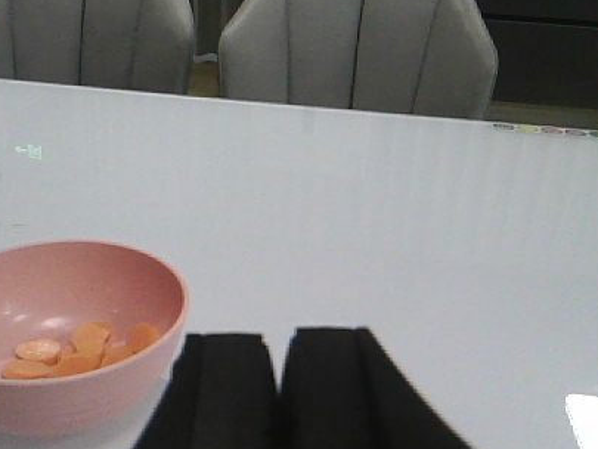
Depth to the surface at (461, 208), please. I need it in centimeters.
65.1

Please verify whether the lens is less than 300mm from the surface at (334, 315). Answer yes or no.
no

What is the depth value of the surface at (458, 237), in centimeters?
60.2

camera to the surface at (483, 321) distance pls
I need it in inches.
19.3

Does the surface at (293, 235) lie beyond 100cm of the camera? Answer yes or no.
no

